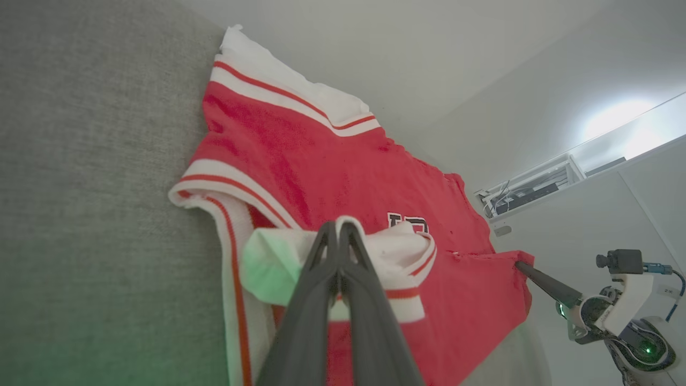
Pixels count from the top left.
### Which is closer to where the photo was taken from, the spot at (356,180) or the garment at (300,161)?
The garment at (300,161).

